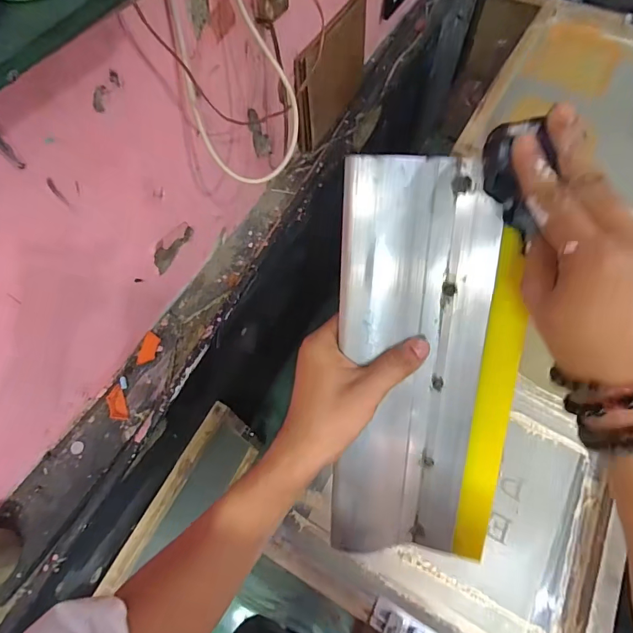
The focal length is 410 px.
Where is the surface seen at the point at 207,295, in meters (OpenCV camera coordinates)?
(-0.249, -0.047, 0.936)

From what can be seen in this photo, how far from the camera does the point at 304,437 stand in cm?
30.8

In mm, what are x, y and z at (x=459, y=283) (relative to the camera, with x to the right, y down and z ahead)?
(107, -25, 313)

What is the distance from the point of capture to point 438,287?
318mm

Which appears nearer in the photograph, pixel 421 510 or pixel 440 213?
pixel 440 213

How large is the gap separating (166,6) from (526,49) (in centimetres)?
86.9

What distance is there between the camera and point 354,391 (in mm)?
311

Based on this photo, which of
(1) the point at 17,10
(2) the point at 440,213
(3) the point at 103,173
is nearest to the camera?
(2) the point at 440,213

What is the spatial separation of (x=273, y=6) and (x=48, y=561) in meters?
1.04

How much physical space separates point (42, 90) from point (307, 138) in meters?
0.74

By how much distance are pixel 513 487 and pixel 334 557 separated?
0.945ft

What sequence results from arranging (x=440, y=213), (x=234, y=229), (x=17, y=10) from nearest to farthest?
(x=440, y=213)
(x=17, y=10)
(x=234, y=229)

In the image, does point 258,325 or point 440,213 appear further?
point 258,325

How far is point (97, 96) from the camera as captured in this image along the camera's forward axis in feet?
1.73

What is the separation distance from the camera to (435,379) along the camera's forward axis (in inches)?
13.44

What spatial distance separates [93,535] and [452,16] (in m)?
2.01

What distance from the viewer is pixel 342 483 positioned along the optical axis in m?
0.37

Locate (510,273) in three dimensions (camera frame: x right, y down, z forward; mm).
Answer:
(140, -31, 301)

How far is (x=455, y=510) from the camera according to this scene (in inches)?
14.75

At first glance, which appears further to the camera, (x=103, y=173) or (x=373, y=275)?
(x=103, y=173)

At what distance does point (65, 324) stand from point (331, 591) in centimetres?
56.8

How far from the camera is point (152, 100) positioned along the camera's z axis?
611mm

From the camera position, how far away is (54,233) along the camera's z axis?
0.55 metres
